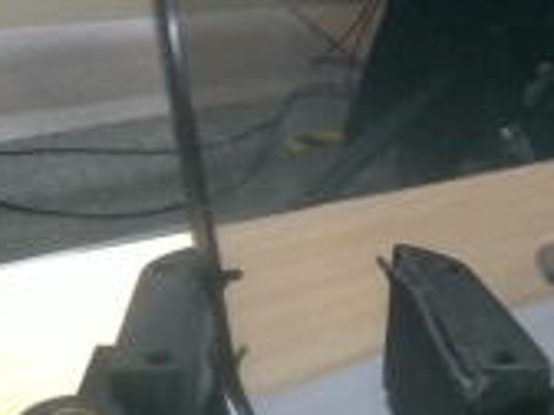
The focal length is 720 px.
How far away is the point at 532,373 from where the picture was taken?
73 millimetres

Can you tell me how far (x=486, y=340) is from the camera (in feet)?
0.26

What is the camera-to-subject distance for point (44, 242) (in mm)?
1245

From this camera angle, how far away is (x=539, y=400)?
0.07 m

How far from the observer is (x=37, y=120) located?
1.52 meters

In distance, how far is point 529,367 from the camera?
7.3 centimetres

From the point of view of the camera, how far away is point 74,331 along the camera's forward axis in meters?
0.26

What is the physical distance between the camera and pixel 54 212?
4.308 ft

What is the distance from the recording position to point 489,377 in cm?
7.3

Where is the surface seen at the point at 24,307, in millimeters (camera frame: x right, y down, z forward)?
(-96, 38, 263)
